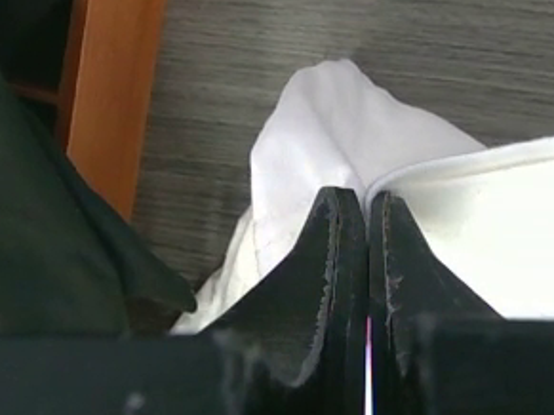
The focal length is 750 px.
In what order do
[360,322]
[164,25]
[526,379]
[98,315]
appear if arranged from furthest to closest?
[164,25], [98,315], [360,322], [526,379]

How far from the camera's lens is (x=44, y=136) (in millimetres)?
219

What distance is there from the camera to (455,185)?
173 mm

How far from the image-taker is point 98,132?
0.27m

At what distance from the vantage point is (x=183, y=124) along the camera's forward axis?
0.965 feet

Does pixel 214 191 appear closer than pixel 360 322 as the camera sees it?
No

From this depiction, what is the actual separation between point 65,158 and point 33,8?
0.04 meters

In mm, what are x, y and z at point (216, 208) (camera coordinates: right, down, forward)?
(-23, 0, 296)

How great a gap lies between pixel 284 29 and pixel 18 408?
24.9cm

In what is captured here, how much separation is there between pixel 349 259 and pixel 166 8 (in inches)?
8.15

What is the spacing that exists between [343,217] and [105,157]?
0.17 meters

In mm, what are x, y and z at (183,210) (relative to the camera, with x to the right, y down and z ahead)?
(-35, 0, 301)

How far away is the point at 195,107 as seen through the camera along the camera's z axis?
0.29 metres

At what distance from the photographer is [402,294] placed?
3.58 inches

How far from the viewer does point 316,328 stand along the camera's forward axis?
3.20 inches

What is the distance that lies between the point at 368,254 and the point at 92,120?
6.90 inches

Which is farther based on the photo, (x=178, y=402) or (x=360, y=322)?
(x=360, y=322)

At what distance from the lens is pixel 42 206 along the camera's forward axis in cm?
22.0

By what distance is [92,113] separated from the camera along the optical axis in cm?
26.2

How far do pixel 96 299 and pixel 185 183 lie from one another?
0.08 metres

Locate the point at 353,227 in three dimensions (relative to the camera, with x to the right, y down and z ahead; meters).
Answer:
(0.012, 0.003, 0.120)

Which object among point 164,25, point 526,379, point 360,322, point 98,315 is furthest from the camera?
point 164,25
